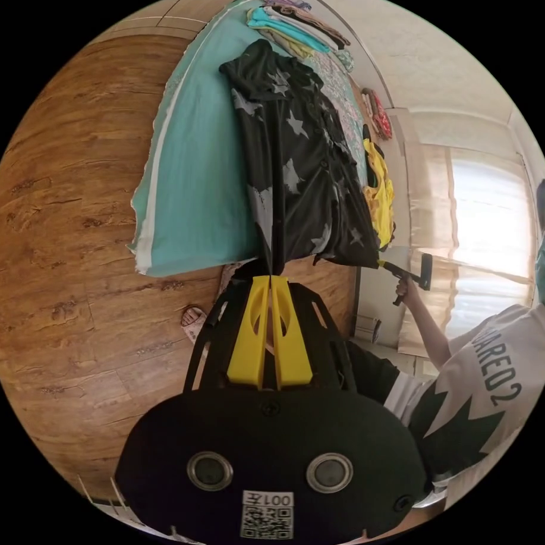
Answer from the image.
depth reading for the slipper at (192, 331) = 700 mm
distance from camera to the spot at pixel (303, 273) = 1418 mm
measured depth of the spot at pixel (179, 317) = 712 mm
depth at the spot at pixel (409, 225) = 1666 mm
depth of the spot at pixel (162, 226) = 170 mm
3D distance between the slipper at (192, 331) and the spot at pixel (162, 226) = 669 mm
